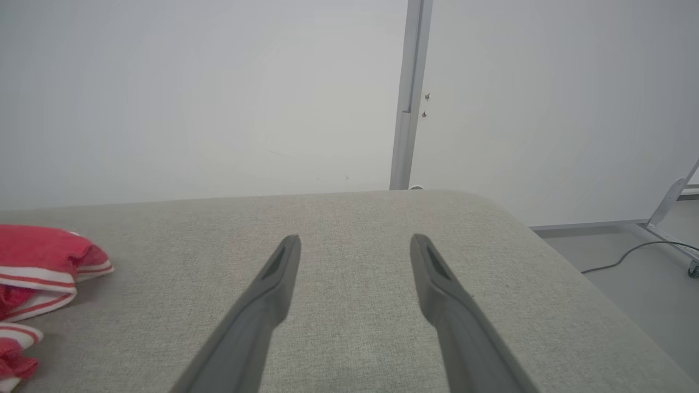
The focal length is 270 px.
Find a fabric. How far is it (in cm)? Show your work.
Position in the image: (52, 258)
Edges: (56, 228), (56, 308)
Size in pixels = 308 - 228 = 80 px
Actual size ≈ 6.8 cm
Distance from the camera = focal length · actual size / size in pixels = 270 · 6.8 / 80 = 22.9 cm
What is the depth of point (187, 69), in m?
0.48
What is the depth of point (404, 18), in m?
0.50
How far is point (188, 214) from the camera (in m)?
0.37
